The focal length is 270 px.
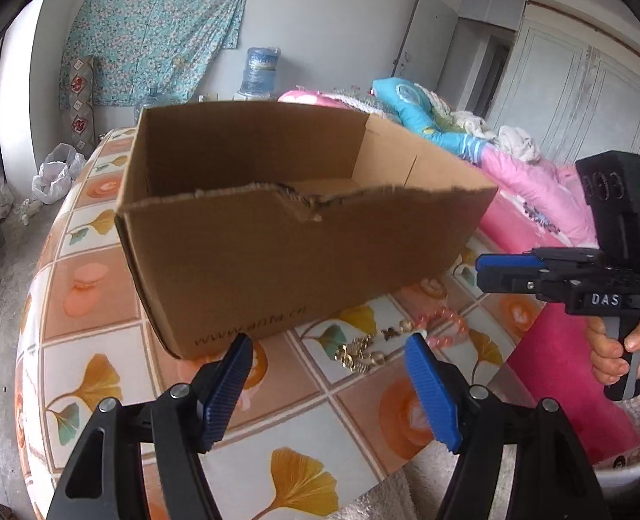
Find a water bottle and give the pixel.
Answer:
[260,66]

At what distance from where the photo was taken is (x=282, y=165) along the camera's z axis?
1.080 ft

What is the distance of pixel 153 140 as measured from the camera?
222mm

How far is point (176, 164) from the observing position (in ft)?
0.84

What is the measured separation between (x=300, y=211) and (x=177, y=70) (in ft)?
7.08

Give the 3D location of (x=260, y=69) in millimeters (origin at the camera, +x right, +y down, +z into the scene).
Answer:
(-439, -1398, 1575)

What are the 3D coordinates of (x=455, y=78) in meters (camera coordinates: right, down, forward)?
(1.696, -2.349, 2.530)

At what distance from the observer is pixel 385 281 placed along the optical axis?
212 mm

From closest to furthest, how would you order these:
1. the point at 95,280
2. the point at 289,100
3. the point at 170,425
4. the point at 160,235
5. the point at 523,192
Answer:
1. the point at 170,425
2. the point at 160,235
3. the point at 95,280
4. the point at 523,192
5. the point at 289,100

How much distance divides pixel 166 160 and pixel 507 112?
3082mm

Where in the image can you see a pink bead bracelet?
(445, 324)

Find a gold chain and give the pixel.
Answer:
[360,356]

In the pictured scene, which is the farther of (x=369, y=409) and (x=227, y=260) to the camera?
(x=369, y=409)

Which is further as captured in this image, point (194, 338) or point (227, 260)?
point (194, 338)

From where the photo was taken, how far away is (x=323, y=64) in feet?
6.26

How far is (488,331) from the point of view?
22.8 centimetres

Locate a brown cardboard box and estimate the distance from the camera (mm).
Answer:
(299,241), 128 mm

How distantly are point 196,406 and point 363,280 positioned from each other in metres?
0.15

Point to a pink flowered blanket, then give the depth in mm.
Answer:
[539, 197], 539 mm

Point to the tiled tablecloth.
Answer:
(90, 284)

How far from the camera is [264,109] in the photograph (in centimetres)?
27.2

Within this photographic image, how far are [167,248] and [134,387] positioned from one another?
0.348 feet

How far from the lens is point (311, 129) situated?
1.042 ft
